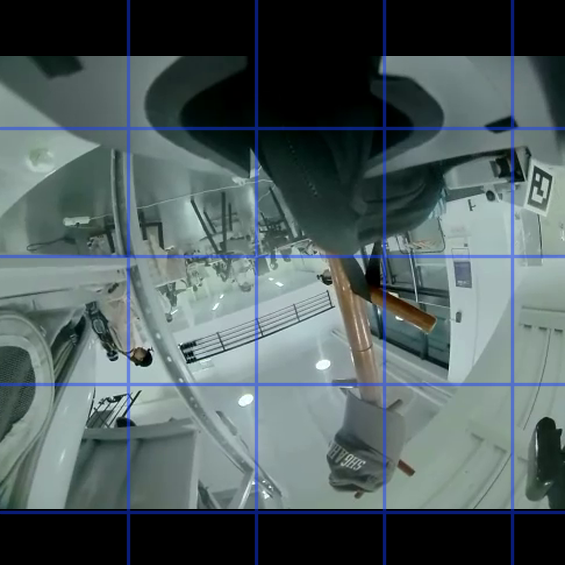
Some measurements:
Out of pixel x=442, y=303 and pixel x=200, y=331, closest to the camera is pixel x=442, y=303.
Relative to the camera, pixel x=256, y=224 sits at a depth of 3.29 m.
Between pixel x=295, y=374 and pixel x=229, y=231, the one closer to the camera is pixel x=229, y=231.
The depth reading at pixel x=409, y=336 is 3.84 m.
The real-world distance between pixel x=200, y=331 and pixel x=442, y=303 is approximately 6.28 m.
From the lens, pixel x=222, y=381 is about 5.48 m away.
